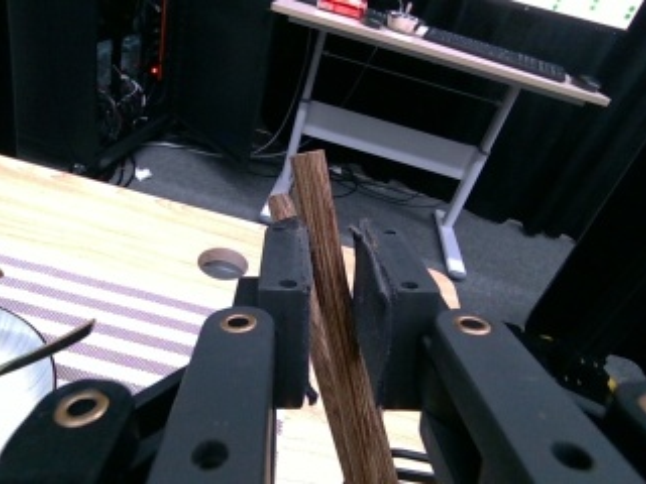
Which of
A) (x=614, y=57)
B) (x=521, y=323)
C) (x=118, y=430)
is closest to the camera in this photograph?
(x=118, y=430)

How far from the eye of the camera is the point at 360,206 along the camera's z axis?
194.7 centimetres

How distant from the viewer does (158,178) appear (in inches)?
66.73

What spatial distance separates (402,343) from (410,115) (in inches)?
76.01

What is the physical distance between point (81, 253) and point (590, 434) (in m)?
0.421

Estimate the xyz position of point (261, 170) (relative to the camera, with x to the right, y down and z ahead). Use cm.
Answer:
(-28.0, -32.3, 196.5)

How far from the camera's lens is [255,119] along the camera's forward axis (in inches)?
63.38

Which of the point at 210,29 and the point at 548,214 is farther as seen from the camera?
the point at 548,214

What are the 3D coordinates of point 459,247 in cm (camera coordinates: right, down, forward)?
(57.6, 2.1, 191.2)

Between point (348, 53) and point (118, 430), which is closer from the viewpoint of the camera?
point (118, 430)

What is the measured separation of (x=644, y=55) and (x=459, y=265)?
104.7 centimetres

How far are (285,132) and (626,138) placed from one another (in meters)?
1.425

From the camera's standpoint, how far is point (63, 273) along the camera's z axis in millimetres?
363

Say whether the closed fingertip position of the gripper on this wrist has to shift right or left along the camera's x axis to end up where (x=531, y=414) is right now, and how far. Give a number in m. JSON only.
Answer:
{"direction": "right", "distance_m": 0.024}

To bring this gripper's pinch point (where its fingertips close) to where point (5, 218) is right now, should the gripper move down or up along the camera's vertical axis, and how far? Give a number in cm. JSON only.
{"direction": "up", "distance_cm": 2.9}

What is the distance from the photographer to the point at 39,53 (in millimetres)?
1282

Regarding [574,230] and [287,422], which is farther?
[574,230]

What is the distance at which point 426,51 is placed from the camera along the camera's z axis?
4.214 ft

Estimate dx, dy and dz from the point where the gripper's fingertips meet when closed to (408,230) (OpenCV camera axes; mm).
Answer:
(359, -54, 1783)

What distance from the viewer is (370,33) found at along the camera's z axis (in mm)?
1265

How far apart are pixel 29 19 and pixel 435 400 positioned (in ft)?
5.276

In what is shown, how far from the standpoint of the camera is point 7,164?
0.470 meters

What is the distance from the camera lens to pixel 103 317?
1.109ft

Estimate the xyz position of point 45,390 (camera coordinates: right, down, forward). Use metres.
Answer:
(-0.168, 0.090, 0.253)

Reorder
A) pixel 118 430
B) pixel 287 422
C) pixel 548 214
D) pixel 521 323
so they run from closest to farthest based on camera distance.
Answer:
pixel 118 430
pixel 287 422
pixel 521 323
pixel 548 214

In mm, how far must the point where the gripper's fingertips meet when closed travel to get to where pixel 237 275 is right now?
322

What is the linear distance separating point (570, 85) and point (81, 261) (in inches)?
53.52
